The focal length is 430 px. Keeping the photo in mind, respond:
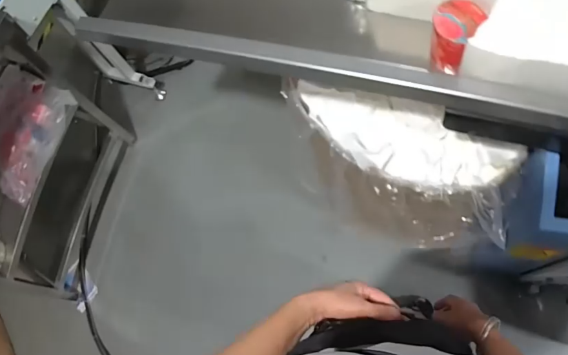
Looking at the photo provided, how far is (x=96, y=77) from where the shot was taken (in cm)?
173.3

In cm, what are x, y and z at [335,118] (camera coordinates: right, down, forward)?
(11.1, -12.7, 90.4)

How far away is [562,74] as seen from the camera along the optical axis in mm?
478

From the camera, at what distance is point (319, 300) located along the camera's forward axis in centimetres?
52.6

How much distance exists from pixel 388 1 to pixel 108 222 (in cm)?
146.9

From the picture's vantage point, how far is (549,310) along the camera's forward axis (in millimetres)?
1164

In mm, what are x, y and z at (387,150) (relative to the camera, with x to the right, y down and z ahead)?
(208, -53, 837)

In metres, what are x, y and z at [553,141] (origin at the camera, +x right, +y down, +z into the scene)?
(0.455, -0.050, 0.618)

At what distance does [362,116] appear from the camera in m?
0.894

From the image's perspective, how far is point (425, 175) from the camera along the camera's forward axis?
0.806 m

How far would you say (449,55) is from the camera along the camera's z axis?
586 millimetres

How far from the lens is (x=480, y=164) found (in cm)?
79.6

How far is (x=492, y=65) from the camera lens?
527mm
